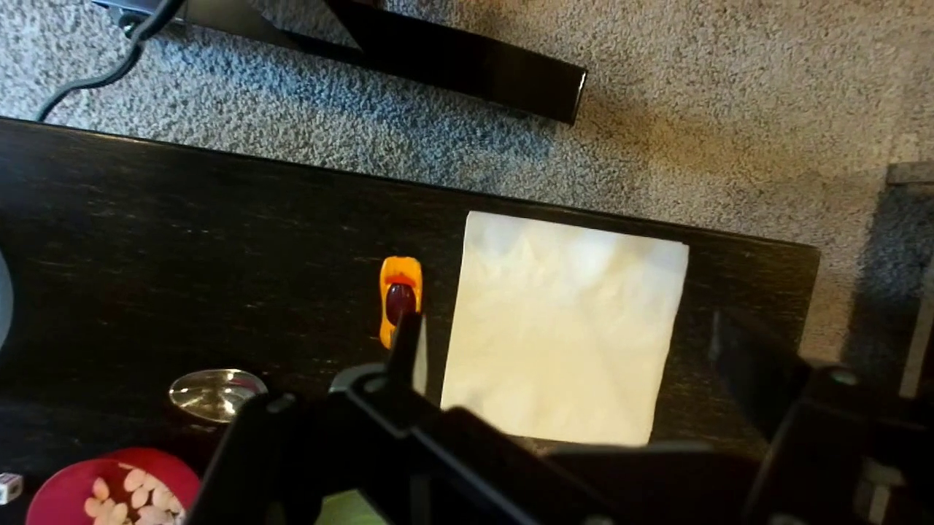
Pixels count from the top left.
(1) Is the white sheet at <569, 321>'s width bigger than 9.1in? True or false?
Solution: False
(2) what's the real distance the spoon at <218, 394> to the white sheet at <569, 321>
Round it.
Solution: Looks like 10in.
